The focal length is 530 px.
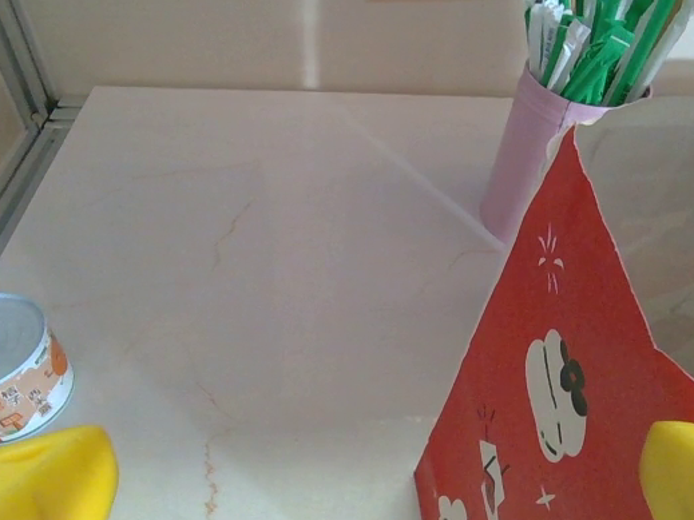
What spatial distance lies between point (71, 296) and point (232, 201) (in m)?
0.165

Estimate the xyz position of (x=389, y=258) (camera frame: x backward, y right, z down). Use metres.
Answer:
(-0.475, 0.039, -0.001)

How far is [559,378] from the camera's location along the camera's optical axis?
151mm

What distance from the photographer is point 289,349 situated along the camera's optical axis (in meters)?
0.403

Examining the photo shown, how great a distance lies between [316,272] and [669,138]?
1.052 ft

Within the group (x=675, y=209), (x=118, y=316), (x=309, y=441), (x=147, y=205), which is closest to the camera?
(x=675, y=209)

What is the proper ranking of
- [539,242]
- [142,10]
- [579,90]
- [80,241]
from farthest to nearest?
1. [142,10]
2. [80,241]
3. [579,90]
4. [539,242]

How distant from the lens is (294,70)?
66.3 cm

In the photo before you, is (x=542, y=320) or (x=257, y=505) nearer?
(x=542, y=320)

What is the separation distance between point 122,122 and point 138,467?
410mm

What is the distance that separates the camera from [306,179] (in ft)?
1.798

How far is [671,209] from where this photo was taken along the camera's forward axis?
0.198 meters

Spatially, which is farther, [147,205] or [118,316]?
[147,205]

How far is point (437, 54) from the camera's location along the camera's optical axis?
65.8 centimetres

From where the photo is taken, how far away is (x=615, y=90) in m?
0.385

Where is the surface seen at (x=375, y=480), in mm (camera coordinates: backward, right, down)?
(-338, 18, 142)

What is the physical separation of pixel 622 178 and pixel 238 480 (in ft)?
0.920

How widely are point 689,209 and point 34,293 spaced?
449mm

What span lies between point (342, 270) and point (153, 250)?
0.167 m

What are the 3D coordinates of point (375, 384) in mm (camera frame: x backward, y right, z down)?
(-386, 21, 91)

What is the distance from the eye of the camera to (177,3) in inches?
23.53

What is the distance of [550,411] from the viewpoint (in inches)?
6.20

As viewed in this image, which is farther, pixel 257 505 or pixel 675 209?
pixel 257 505
